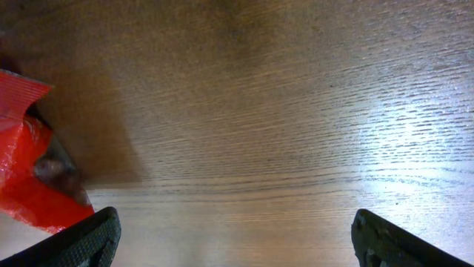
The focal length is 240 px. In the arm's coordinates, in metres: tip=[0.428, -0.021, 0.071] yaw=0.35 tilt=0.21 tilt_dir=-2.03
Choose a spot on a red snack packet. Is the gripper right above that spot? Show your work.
Red snack packet: pixel (33, 203)
Going straight down, the gripper lands at: (253, 122)
Error right in the picture ~ -0.160 m
Error up in the picture ~ -0.062 m
Picture right, in the arm's axes = (cos(yaw), sin(yaw)) = (cos(0.35), sin(0.35)) = (0.939, 0.343)
Picture up, in the arm's axes = (-sin(yaw), cos(yaw)) = (-0.343, 0.939)
Move = error right * picture right + error up * picture up = -0.160 * (0.939, 0.343) + (-0.062) * (-0.343, 0.939) = (-0.129, -0.113) m
Target = tip + move = (0.428, -0.021) + (-0.129, -0.113) = (0.299, -0.134) m
Distance to move = sqrt((-0.129)**2 + (-0.113)**2) = 0.171 m
Lined up (within 0.02 m)? 0.171 >= 0.02, so no
